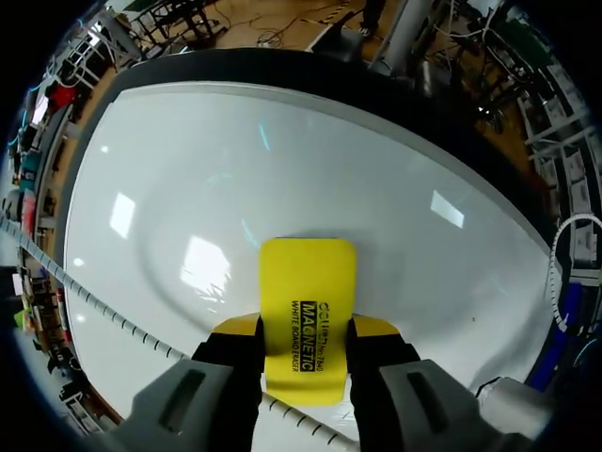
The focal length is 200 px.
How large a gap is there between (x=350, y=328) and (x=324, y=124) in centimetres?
13.2

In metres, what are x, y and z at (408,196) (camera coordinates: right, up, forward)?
(0.071, 0.024, 0.124)

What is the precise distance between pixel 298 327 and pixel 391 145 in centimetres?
13.4

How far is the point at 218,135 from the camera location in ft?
0.428

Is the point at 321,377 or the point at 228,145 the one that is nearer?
the point at 321,377

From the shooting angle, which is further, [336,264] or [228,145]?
[228,145]

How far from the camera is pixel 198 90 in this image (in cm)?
13.6

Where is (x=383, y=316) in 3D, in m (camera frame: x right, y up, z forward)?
(0.052, -0.059, 0.119)

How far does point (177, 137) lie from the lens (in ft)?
0.432

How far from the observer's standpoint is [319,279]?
0.303 ft

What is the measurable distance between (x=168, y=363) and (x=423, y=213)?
9.83 inches

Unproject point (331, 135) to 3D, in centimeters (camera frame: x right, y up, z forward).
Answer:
(1.8, 6.8, 12.8)

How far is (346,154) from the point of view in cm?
12.7

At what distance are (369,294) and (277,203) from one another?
0.083 meters

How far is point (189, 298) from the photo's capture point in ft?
0.400

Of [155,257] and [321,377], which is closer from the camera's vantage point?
[321,377]

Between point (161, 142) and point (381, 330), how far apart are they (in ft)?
0.711

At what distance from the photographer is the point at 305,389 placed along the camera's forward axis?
9.0 cm

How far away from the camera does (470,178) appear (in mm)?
124

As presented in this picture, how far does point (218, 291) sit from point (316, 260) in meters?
0.076

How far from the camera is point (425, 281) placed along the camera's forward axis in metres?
0.119
